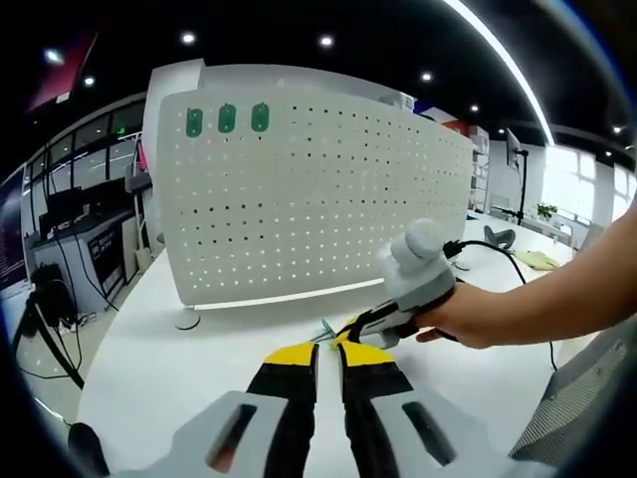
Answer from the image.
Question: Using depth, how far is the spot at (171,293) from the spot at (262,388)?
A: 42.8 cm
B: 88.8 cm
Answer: A

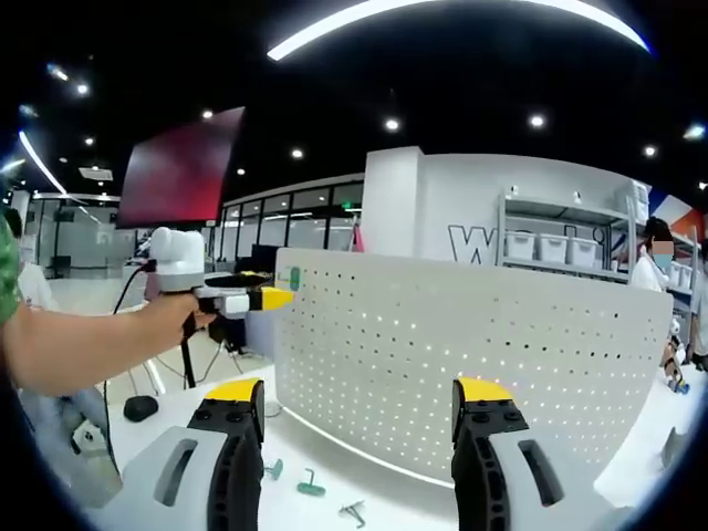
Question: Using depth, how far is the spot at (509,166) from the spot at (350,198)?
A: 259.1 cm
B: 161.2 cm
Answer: A

